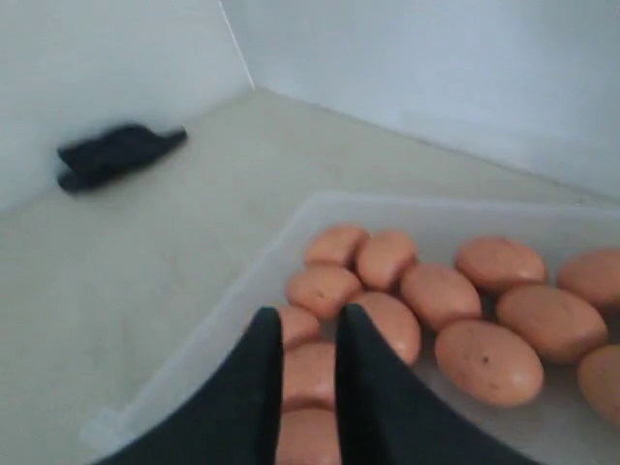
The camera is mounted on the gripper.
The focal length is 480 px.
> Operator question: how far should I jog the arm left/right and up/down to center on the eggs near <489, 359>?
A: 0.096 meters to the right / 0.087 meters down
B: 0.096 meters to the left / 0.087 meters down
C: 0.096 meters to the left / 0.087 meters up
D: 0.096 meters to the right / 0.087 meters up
A
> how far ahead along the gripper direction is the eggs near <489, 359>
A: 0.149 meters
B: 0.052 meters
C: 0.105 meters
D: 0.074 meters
C
